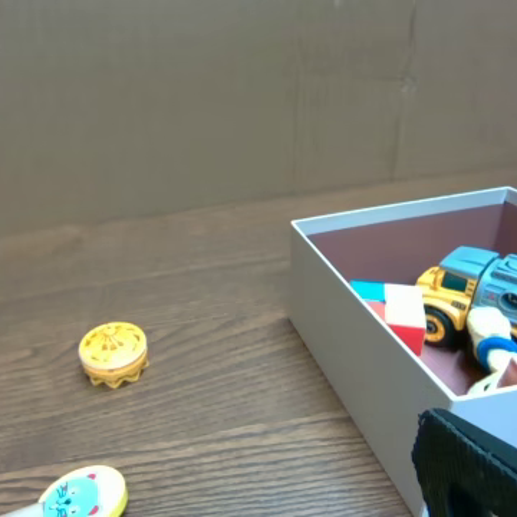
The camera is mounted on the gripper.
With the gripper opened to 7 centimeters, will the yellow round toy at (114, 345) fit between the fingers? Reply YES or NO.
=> YES
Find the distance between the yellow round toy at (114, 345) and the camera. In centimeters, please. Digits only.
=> 35.0
